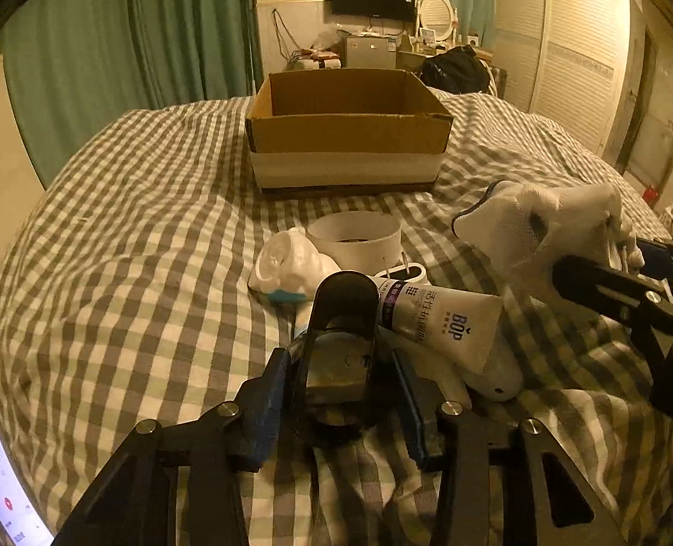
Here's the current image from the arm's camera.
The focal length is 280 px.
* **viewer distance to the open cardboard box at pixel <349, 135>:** 25.4 centimetres
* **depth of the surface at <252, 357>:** 13.3 centimetres
